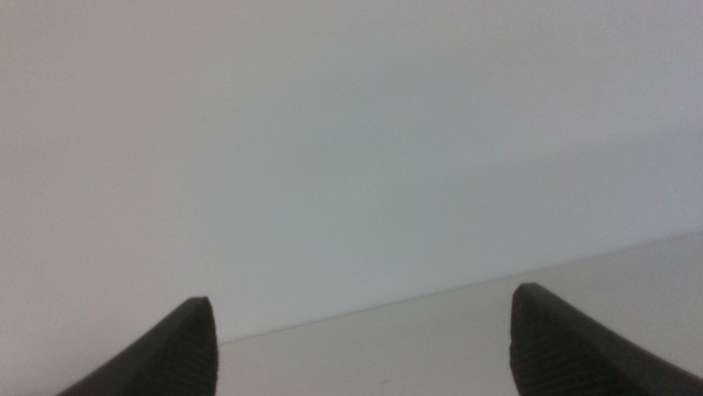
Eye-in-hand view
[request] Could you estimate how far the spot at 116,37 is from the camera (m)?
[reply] 0.500 m.
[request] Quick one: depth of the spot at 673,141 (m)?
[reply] 0.666 m.
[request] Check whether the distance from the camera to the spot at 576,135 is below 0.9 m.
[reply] Yep.
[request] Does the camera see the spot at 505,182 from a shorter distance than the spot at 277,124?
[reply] Nope.
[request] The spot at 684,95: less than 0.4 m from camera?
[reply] Nope.
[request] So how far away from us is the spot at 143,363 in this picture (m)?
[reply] 0.086 m.
